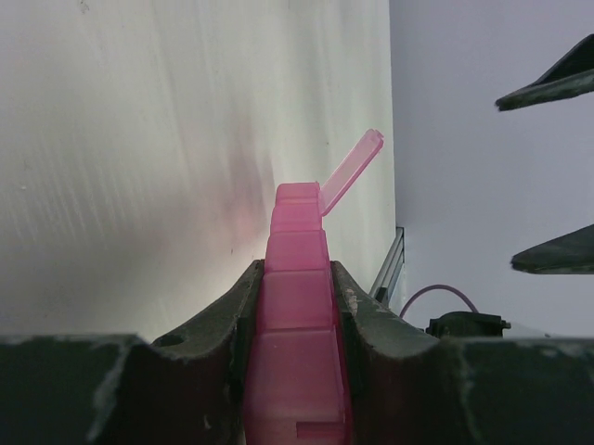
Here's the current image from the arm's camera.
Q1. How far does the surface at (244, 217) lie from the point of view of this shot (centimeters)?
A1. 19.2cm

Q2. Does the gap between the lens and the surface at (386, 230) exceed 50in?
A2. no

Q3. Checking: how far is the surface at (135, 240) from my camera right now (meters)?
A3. 0.128m

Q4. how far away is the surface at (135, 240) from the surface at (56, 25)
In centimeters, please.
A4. 6.8cm

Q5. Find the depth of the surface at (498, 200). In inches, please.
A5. 24.6in

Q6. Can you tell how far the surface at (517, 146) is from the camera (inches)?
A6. 23.0in

